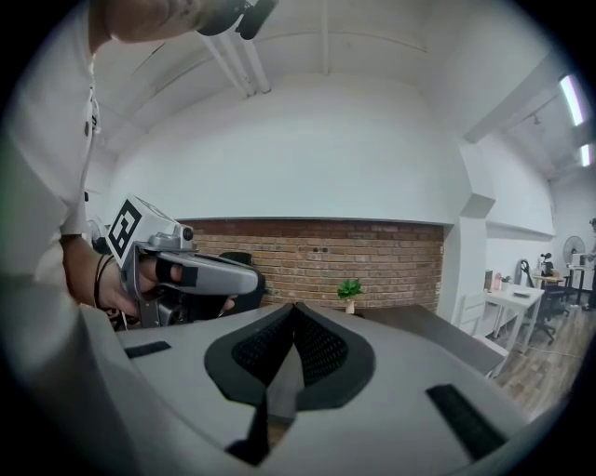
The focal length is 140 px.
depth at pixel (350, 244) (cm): 104
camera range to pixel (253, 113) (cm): 108
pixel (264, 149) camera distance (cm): 103
